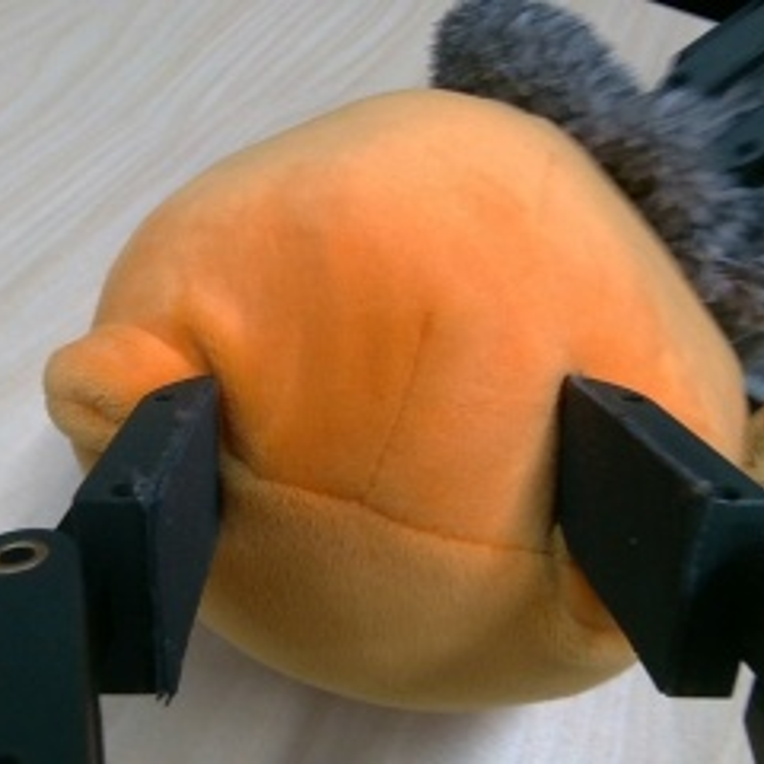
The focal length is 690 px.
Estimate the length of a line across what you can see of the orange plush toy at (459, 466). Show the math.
Real size: about 9.3 cm
Edges: (223, 163), (619, 670)
Size in the image = sqrt((619 - 223)^2 + (670 - 163)^2) = 643 px
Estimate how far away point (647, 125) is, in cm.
14.4
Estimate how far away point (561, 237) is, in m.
0.10
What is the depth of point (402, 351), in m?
0.09
